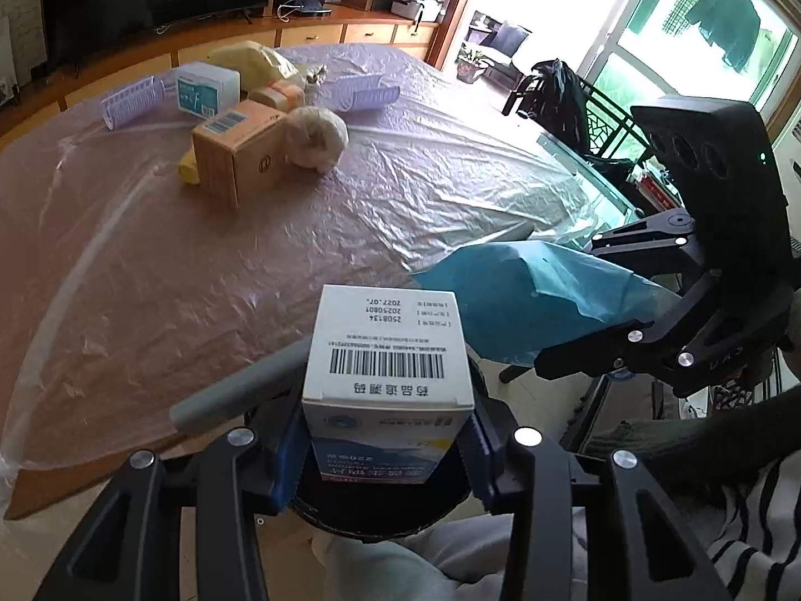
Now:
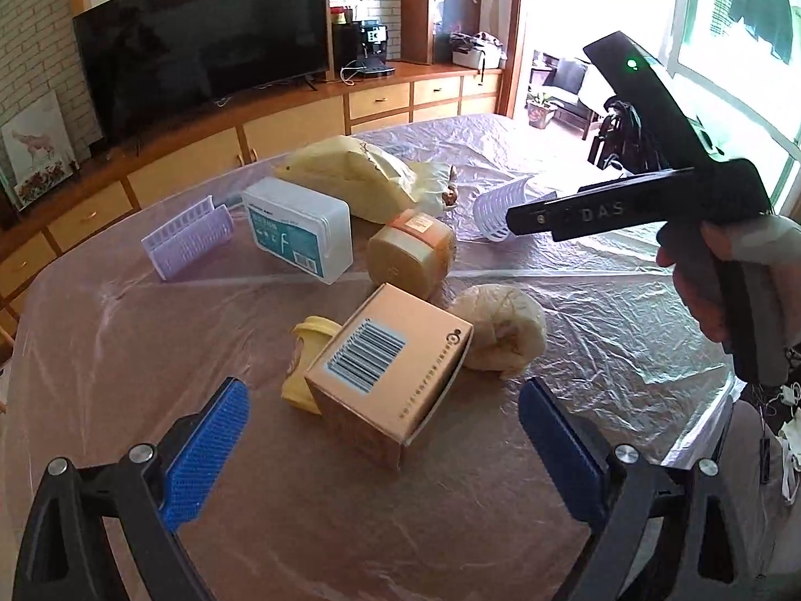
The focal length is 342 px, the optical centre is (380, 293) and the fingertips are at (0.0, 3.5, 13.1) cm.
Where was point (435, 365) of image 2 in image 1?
[259, 125]
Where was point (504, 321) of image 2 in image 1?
[312, 122]
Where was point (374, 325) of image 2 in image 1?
[234, 112]
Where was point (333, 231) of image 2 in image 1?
[228, 89]
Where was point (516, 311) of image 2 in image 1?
[320, 116]
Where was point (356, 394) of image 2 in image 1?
[215, 134]
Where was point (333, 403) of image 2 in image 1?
[203, 143]
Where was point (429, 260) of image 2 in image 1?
[282, 103]
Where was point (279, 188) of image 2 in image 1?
[200, 66]
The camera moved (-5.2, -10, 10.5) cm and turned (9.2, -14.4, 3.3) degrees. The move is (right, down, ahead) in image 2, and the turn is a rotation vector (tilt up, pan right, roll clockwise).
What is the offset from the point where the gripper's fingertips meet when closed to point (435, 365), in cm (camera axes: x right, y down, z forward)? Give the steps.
Match in image 1: (259, 125)
Lens distortion: too large to triangulate
Depth ≈ 12.4 cm
Right of the camera = (x - centre x) * depth / focal length = (435 - 380) * 12.4 / 342 = 2.0 cm
Down from the camera = (y - centre y) * depth / focal length = (365 - 293) * 12.4 / 342 = 2.6 cm
From the fingertips = (right, down, depth) - fingertips = (2.0, 2.6, 12.4) - (0.0, 3.5, 13.1) = (2.0, -0.9, -0.7) cm
Between the fingers? maybe
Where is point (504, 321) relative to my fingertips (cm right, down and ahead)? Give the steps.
Match in image 1: (312, 122)
Lens distortion: too large to triangulate
Depth ≈ 14.9 cm
Right of the camera ≈ 5.7 cm
Down from the camera ≈ 1.3 cm
From the fingertips = (right, down, depth) - fingertips = (5.7, 1.3, 14.9) - (0.0, 3.5, 13.1) = (5.7, -2.2, 1.8) cm
Between the fingers? no
